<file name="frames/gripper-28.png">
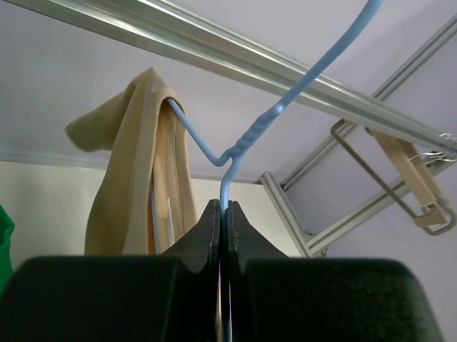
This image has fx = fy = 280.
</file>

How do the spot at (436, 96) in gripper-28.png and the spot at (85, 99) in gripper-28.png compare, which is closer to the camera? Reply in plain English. The spot at (85, 99) in gripper-28.png, by the look of it.
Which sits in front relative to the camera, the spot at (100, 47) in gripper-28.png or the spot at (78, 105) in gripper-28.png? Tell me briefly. The spot at (100, 47) in gripper-28.png.
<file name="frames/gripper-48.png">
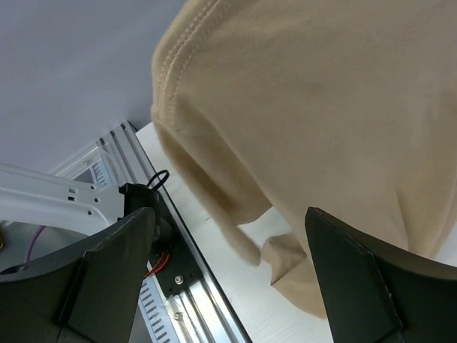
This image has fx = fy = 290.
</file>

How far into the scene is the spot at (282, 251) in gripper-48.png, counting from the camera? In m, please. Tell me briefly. Maybe 0.440 m.
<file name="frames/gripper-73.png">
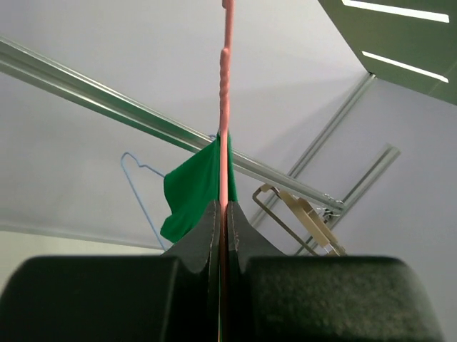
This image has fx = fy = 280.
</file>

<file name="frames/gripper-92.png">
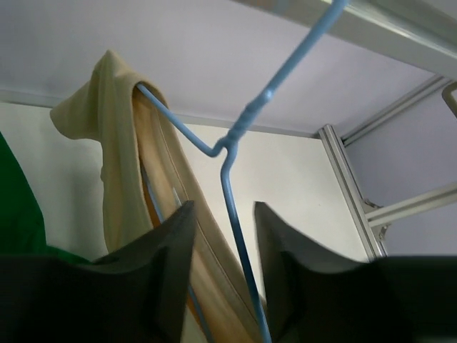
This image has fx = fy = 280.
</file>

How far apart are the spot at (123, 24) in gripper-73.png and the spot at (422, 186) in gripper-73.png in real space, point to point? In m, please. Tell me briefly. About 0.872 m.
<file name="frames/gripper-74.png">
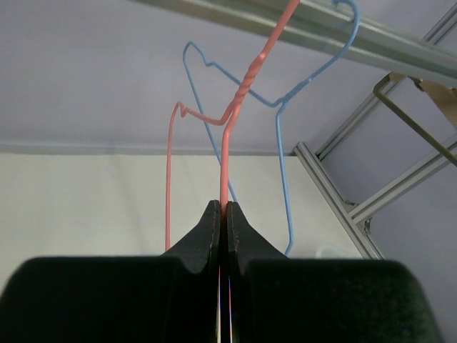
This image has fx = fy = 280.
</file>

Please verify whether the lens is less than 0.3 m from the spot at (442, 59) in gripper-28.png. no
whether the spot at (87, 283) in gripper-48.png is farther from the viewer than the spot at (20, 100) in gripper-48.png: no
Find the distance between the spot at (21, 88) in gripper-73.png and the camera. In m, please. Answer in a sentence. The spot at (21, 88) in gripper-73.png sits about 0.560 m away.
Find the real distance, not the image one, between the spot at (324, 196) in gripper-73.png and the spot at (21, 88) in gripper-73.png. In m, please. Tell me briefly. Roughly 0.739 m.
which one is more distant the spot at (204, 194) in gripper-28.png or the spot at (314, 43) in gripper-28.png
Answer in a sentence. The spot at (204, 194) in gripper-28.png lies farther out.
